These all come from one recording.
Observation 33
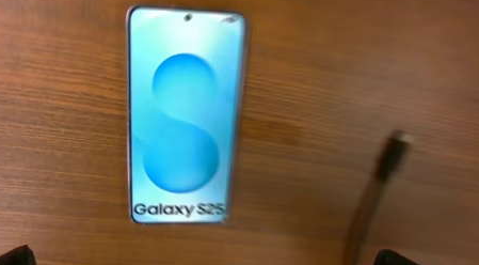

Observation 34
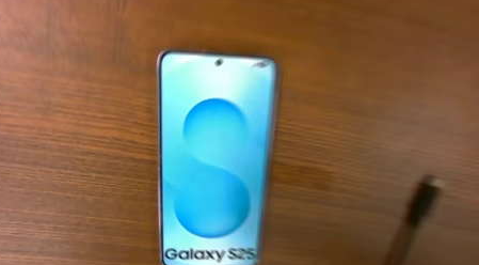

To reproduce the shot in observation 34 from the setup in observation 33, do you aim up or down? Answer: up
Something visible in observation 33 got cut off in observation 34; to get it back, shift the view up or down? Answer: down
